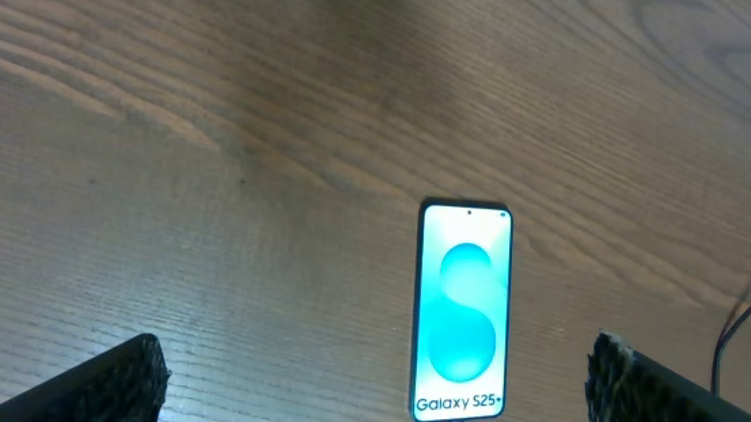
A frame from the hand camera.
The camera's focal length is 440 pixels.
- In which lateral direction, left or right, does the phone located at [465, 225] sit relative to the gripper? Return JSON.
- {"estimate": "right"}
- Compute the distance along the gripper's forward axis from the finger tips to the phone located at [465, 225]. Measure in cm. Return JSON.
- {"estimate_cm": 21.5}
